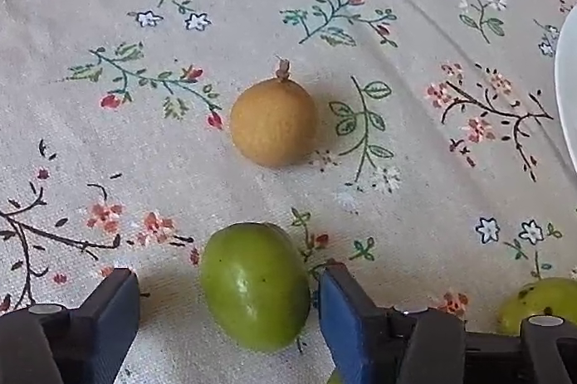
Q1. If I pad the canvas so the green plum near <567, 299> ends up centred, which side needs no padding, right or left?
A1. Left

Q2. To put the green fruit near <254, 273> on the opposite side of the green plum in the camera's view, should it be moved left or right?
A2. Right

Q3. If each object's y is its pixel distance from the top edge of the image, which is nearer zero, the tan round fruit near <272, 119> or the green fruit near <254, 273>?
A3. The tan round fruit

